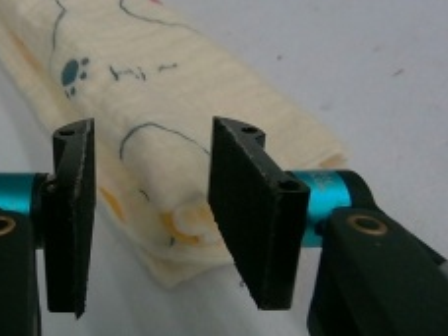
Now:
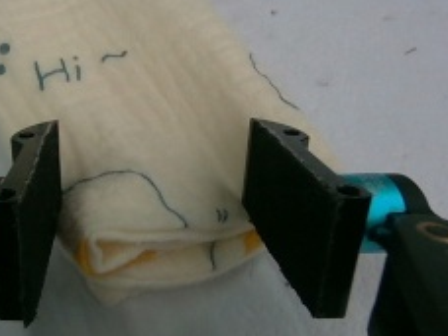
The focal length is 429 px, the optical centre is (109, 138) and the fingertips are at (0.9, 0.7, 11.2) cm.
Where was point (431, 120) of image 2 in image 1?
[420, 126]
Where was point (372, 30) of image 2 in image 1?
[364, 60]
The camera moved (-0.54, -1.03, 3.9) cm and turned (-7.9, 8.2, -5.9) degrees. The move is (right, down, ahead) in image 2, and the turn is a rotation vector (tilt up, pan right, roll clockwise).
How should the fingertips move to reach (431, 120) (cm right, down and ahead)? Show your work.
Same point in image 1: (420, 126)
Lens distortion: small
Corrected for the turn = (420, 126) rotated by (7.9, -8.2, 5.9) degrees = (339, 97)
Parallax in x = 339 - 431 = -92 px
Pixels from centre = 339 - 109 = 230 px
Depth = (focal length * move right - pixels from centre * move ahead) / parallax = (429 * (-0.54) - 230 * 3.9) / (-92) = (-231.66 - 897) / (-92) = -1128.66 / (-92) = 12.3 cm
Right of the camera = (x - centre x) * depth / focal length = (431 - 109) * 12.3 / 429 = 9.2 cm
Down from the camera = (y - centre y) * depth / focal length = (120 - 138) * 12.3 / 429 = -0.5 cm
From the fingertips = (right, down, depth) - fingertips = (9.2, -0.5, 12.3) - (0.9, 0.7, 11.2) = (8.3, -1.2, 1.1) cm
Between the fingers? no
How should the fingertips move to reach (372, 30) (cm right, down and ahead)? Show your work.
Same point in image 1: (364, 60)
Lens distortion: small
Corrected for the turn = (364, 60) rotated by (7.9, -8.2, 5.9) degrees = (302, 28)
Parallax in x = 302 - 372 = -70 px
Pixels from centre = 302 - 109 = 193 px
Depth = (focal length * move right - pixels from centre * move ahead) / parallax = (429 * (-0.54) - 193 * 3.9) / (-70) = (-231.66 - 752.7) / (-70) = -984.36 / (-70) = 14.1 cm
Right of the camera = (x - centre x) * depth / focal length = (372 - 109) * 14.1 / 429 = 8.6 cm
Down from the camera = (y - centre y) * depth / focal length = (30 - 138) * 14.1 / 429 = -3.5 cm
From the fingertips = (right, down, depth) - fingertips = (8.6, -3.5, 14.1) - (0.9, 0.7, 11.2) = (7.7, -4.2, 2.9) cm
Between the fingers? no
